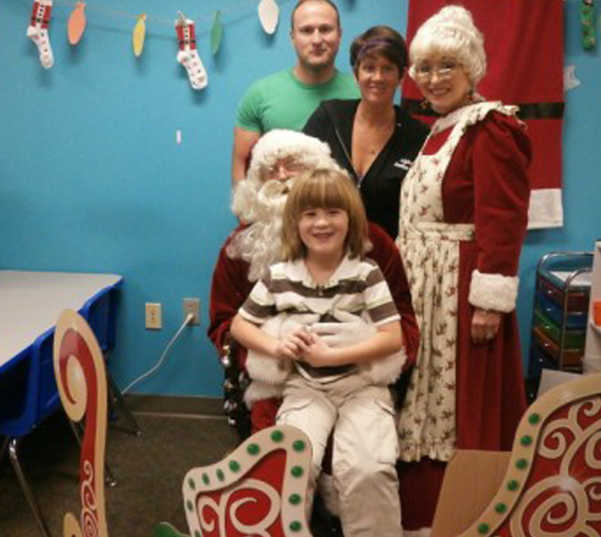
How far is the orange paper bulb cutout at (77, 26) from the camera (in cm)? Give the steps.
Endpoints: (77, 2), (75, 45)
Actual span ≈ 17.3 cm
Apparent span = √((77 − 75)² + (45 − 2)²) = 43 px
Focal length ≈ 610 px
Depth = focal length × actual span / apparent span = 610 × 17.3 / 43 = 245.4 cm
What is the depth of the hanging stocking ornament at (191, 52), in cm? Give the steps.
Endpoints: (179, 13), (198, 91)
Actual span ≈ 31.8 cm
Apparent span = √((198 − 179)² + (91 − 13)²) = 80 px
Depth = focal length × actual span / apparent span = 610 × 31.8 / 80 = 242.5 cm
